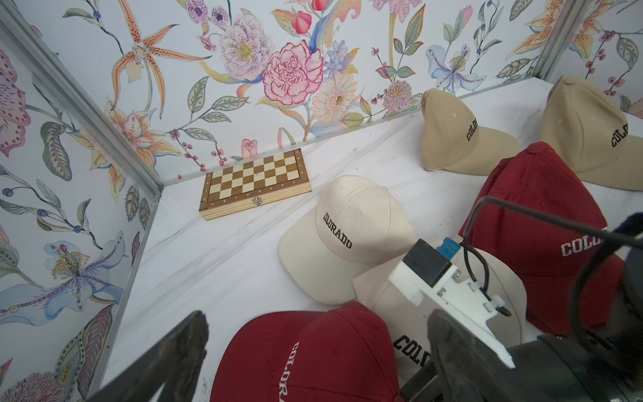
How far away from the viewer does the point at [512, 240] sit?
around 29.5 cm
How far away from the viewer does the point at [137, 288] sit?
around 41.0 cm
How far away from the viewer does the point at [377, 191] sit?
around 34.9 cm
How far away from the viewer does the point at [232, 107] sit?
around 55.5 cm
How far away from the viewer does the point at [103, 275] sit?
around 44.6 cm
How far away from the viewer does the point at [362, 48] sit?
around 54.9 cm
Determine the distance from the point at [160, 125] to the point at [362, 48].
around 51.8 cm
